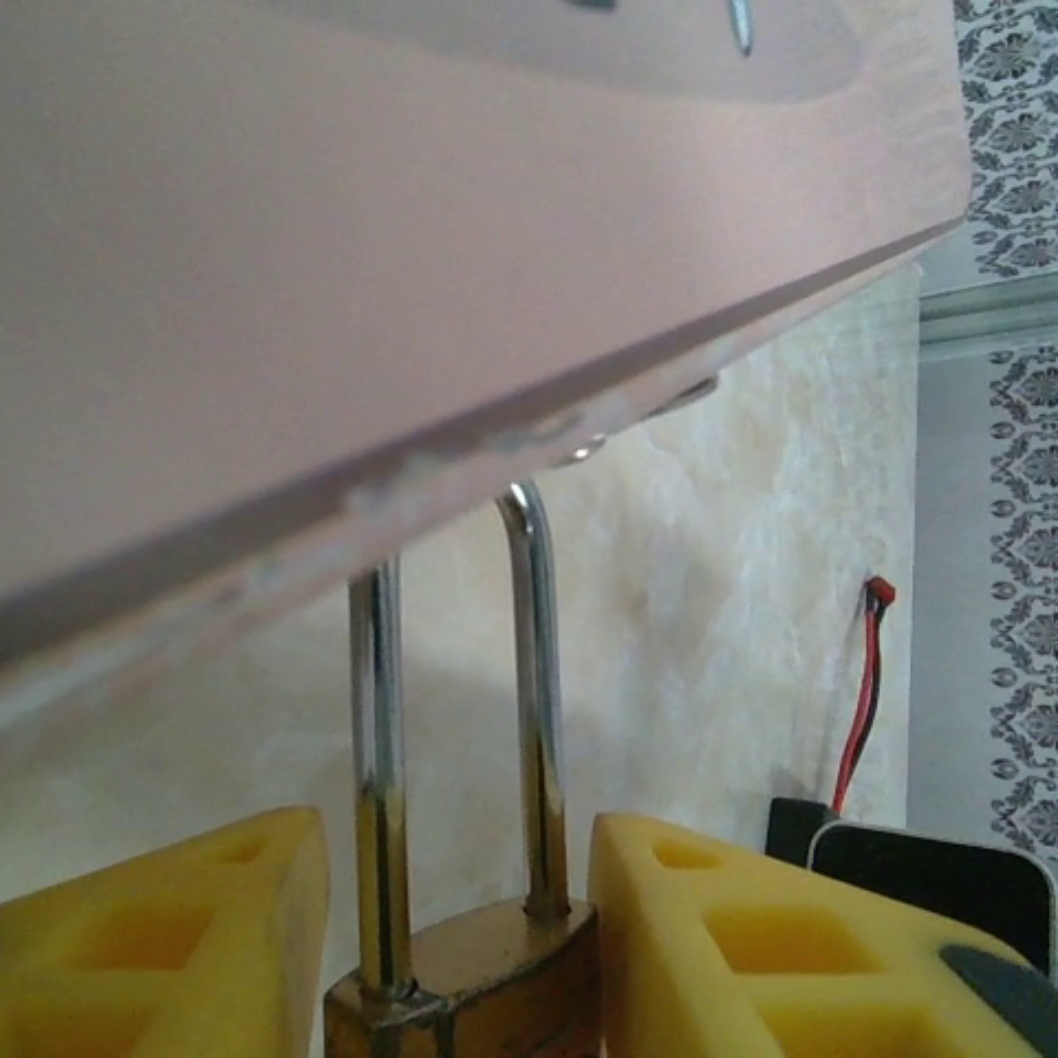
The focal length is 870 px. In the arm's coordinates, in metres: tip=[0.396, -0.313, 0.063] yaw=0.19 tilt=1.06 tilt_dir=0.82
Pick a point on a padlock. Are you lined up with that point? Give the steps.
Padlock: at (497, 981)
Spot straight below the gripper: (457, 852)
Offset right in the image ≈ -0.014 m, after correcting for the viewing angle (in raw pixels, the point is right of the landing spot)
Offset up in the image ≈ -0.005 m
Image right, in the arm's axes = (cos(yaw), sin(yaw)) = (cos(0.19), sin(0.19)) = (0.982, 0.189)
Image up, in the arm's axes = (-sin(yaw), cos(yaw)) = (-0.189, 0.982)
Move = offset right × image right + offset up × image up = -0.014 × (0.982, 0.189) + (-0.005) × (-0.189, 0.982) = (-0.013, -0.008) m
Target = tip + move = (0.396, -0.313) + (-0.013, -0.008) = (0.383, -0.321) m
Length of the move = √((-0.013)² + (-0.008)²) = 0.015 m
Lined up (within 0.02 m)? 0.015 < 0.02, so yes
